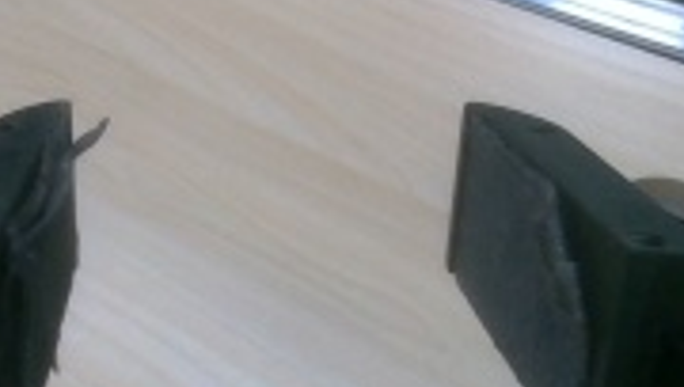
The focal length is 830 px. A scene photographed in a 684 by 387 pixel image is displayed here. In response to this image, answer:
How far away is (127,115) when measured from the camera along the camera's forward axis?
1.264 feet

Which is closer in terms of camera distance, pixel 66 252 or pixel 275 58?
pixel 66 252

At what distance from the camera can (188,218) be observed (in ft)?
1.172

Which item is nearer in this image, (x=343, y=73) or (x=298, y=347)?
(x=298, y=347)

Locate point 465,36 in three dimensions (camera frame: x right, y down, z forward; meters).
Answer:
(0.057, -0.076, 0.407)

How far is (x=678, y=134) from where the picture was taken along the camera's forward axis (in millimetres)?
375

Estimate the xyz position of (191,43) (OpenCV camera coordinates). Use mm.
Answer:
(-76, -76, 407)

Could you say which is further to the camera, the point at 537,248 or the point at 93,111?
the point at 93,111

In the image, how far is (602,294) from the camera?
78mm

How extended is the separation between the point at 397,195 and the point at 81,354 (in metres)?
0.146

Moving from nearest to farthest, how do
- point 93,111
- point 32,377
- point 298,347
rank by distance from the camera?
1. point 32,377
2. point 298,347
3. point 93,111

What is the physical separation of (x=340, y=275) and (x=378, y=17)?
14.0cm

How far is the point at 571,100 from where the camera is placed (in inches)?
15.18

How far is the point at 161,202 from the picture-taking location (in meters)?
0.361

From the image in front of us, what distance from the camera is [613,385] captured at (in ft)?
0.260

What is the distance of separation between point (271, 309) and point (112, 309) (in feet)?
0.215

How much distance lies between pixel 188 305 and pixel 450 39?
0.585 feet

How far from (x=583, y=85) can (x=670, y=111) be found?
36 mm

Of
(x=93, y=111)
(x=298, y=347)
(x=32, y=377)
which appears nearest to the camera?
(x=32, y=377)

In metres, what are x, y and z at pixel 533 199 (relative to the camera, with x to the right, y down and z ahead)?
(0.019, 0.000, 0.088)

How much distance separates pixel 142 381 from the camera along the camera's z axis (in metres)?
0.321

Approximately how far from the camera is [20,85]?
0.397m

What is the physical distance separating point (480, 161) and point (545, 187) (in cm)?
1.4
